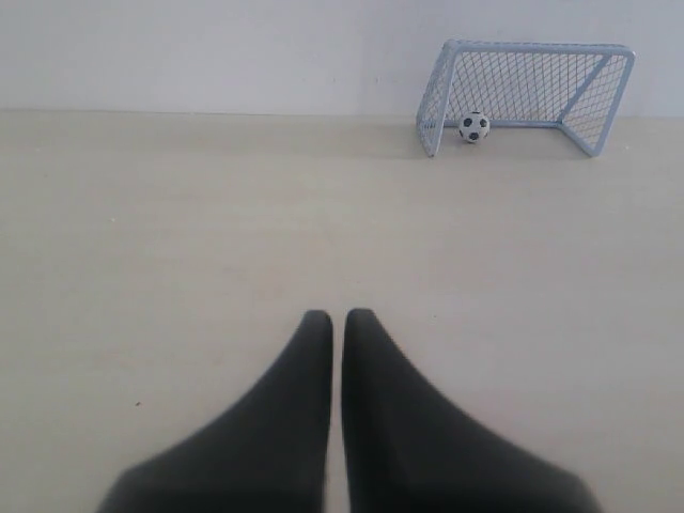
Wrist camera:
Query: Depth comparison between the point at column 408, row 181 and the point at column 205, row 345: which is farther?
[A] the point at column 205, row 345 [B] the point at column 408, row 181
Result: B
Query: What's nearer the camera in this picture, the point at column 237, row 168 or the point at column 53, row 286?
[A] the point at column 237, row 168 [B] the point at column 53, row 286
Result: B
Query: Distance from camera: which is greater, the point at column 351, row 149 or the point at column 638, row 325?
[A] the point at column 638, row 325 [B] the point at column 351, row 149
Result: B
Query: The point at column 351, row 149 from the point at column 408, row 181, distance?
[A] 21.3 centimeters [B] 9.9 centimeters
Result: B
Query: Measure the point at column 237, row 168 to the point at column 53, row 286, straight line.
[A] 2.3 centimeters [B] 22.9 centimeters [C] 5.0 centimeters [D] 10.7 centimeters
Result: B
